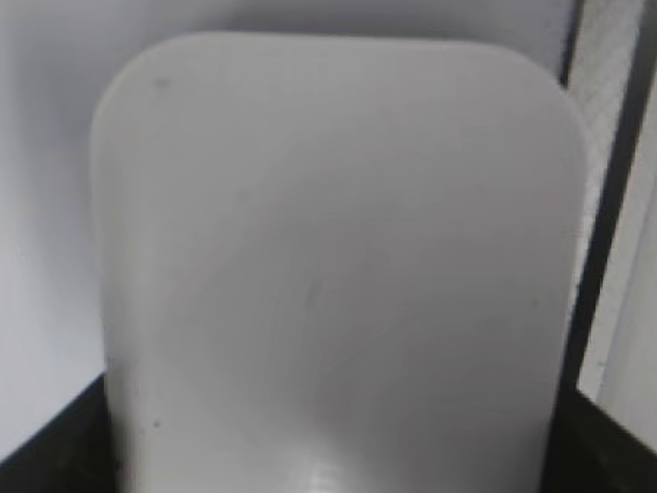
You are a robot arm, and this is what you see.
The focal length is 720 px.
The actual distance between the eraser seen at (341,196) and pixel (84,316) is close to 0.072 m.
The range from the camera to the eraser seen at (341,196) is 0.087 m.
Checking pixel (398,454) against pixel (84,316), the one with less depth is pixel (398,454).
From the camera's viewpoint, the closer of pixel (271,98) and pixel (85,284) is pixel (271,98).
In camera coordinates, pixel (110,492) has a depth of 0.096 m.
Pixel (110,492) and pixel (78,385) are 0.052 m apart.
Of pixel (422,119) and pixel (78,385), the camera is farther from pixel (78,385).
